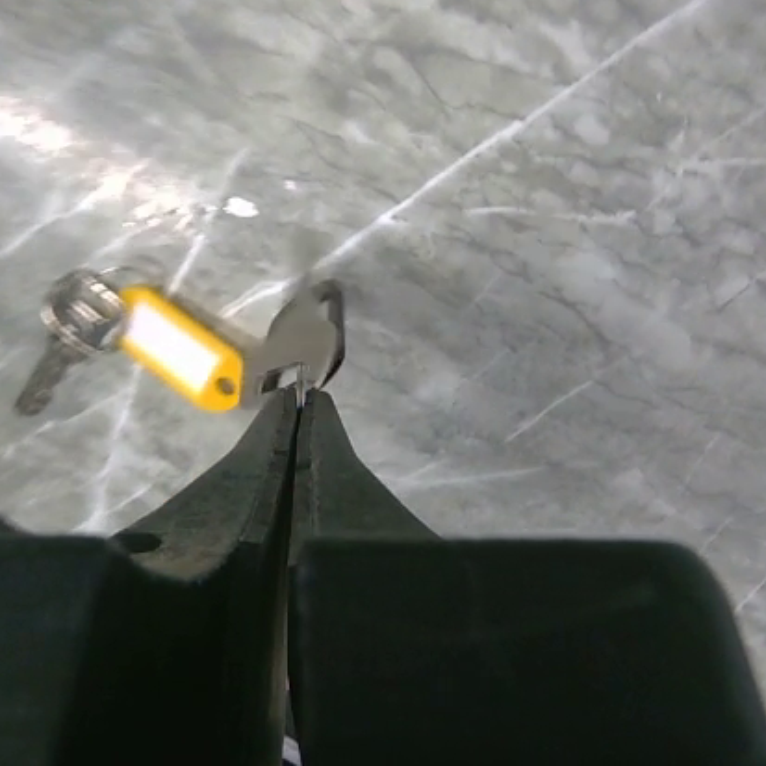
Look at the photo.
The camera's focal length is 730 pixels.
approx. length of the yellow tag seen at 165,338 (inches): 1.6
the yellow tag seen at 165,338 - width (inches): 0.8
